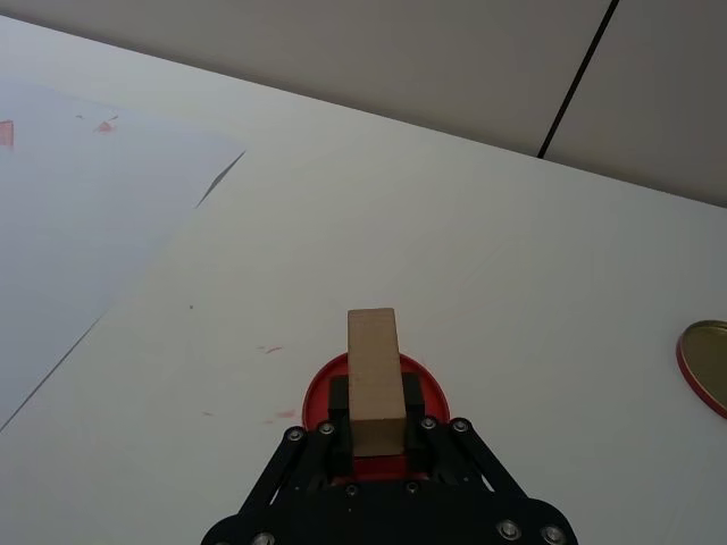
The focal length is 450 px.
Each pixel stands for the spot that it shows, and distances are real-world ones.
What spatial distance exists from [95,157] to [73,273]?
9.8 cm

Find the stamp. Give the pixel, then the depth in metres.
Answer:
(375, 380), 0.158 metres

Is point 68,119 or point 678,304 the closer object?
point 678,304

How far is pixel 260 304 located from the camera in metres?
0.237

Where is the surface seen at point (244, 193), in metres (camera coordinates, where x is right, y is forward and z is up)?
(-0.075, 0.288, 0.051)

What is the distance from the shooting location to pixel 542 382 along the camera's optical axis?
22.6 cm

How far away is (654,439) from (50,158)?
37.9cm

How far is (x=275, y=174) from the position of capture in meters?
0.303

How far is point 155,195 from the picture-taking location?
0.275 metres

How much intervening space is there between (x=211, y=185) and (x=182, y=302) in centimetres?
9.2

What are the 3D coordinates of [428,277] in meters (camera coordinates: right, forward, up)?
(0.040, 0.264, -0.003)

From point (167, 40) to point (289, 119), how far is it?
0.137 metres

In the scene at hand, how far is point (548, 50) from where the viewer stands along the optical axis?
0.985ft

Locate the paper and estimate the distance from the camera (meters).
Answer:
(68, 204), 0.260 meters

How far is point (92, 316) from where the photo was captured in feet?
0.712

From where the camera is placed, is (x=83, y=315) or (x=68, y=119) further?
(x=68, y=119)

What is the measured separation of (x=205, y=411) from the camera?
7.66 inches

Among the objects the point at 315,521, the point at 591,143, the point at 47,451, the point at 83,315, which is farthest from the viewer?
the point at 591,143

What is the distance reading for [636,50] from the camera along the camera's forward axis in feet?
0.935
